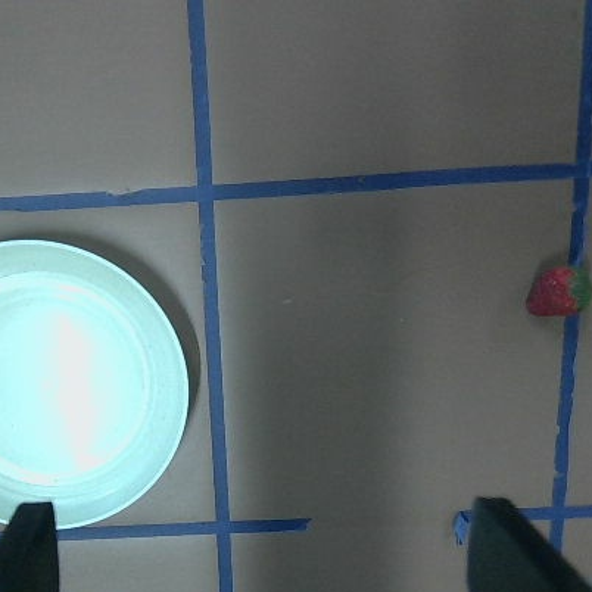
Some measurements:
**Question:** If the robot turned its wrist camera as little as possible so that the strawberry @ 561,290 ended up dead centre, would it turn right or left?
**Answer:** right

**Question:** After a left-right mirror of this image, would the strawberry @ 561,290 sit in the right or left half?
**Answer:** left

